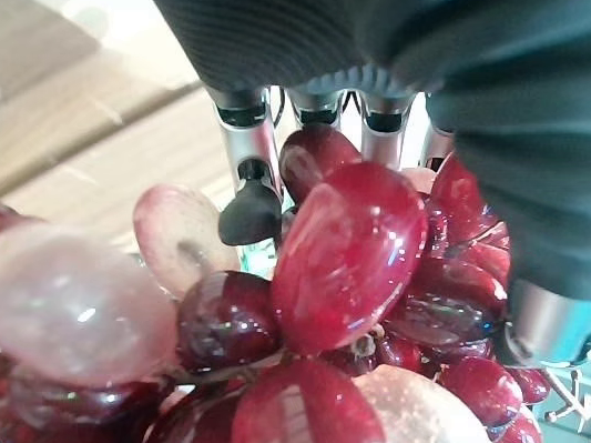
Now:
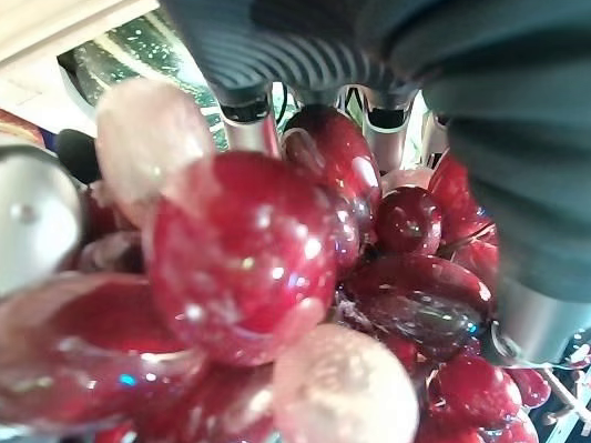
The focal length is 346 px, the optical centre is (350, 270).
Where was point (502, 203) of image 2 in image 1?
on the gripper
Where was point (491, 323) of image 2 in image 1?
on the gripper
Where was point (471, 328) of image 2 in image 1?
moved
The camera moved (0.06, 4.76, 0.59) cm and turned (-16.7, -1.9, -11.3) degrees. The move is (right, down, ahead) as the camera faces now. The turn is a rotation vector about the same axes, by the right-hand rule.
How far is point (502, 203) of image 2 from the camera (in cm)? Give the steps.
Match in image 1: it moves with the camera, so can't triangulate
Depth by eye ≈ 6.5 cm
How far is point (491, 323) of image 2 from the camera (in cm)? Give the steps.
Match in image 1: it moves with the camera, so can't triangulate
Depth by eye ≈ 8.6 cm
